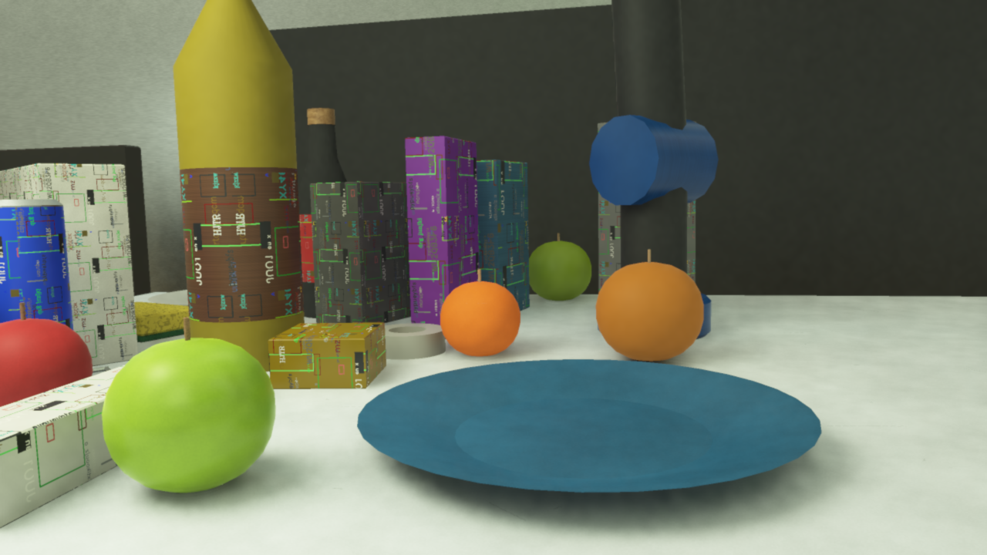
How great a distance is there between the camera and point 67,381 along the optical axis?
0.433 m

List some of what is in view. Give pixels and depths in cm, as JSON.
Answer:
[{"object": "plate", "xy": [589, 425], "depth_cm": 40.6}]

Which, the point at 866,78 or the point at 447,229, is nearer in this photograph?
the point at 447,229

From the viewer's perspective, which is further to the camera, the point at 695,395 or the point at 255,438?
the point at 695,395

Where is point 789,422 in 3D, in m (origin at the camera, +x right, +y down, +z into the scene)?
(0.146, 0.071, 0.369)

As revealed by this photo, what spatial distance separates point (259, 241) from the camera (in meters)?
0.561

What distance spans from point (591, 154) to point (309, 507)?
1.496ft

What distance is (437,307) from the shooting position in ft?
2.262

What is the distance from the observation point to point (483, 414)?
0.432 metres

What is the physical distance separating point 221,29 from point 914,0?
2.948 ft

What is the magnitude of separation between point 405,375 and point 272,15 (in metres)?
2.692

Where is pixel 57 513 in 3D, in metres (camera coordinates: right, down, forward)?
(-0.183, 0.099, 0.315)

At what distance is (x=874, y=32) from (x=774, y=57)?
5.11 inches

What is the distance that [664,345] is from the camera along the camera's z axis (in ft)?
1.806

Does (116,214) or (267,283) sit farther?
(116,214)

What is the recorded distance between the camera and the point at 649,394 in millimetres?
455

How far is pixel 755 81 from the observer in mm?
1046

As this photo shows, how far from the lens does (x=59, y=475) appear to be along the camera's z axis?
33.2cm
